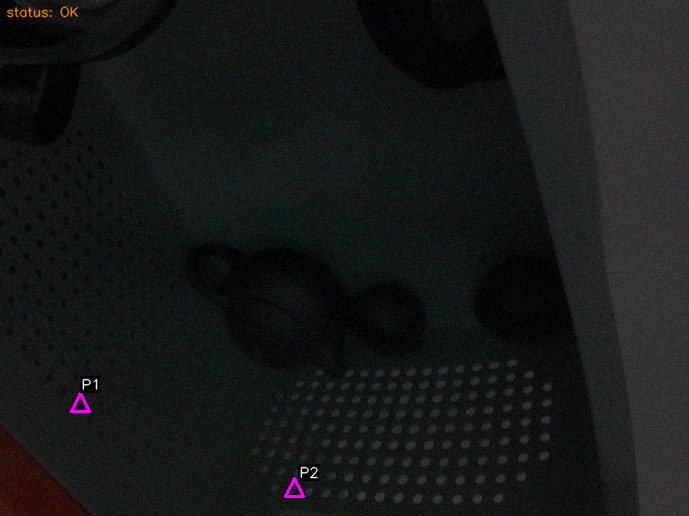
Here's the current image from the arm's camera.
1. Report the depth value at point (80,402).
Point (80,402) sits about 32.8 centimeters away.
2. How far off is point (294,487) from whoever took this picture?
Maybe 35.6 centimeters.
